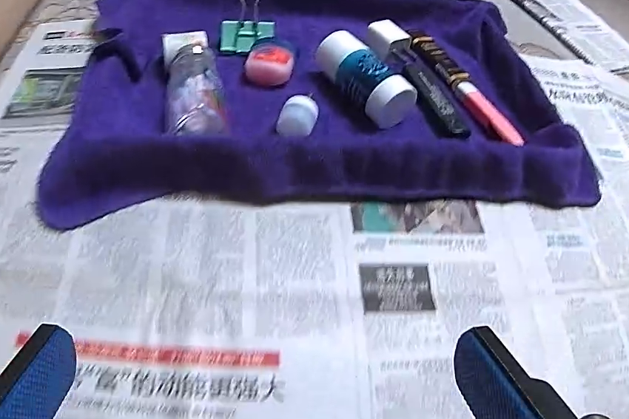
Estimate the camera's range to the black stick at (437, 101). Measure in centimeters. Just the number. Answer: 31.6
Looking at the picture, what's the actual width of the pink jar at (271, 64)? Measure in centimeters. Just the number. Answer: 3.3
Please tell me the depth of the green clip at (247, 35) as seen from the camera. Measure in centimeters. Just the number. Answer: 34.2
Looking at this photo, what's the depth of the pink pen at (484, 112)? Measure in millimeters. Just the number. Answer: 313
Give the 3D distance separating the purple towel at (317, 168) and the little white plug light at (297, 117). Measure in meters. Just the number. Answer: 0.043
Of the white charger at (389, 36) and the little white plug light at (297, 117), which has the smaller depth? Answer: little white plug light
